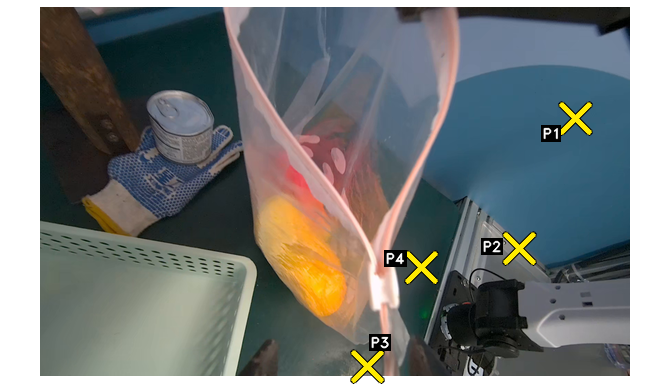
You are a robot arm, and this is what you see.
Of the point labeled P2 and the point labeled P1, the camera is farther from the point labeled P2.
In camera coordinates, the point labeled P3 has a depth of 323 millimeters.
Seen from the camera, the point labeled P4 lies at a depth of 439 millimeters.
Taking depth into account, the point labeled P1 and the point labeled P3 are 516 millimeters apart.
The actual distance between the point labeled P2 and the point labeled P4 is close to 323 millimeters.
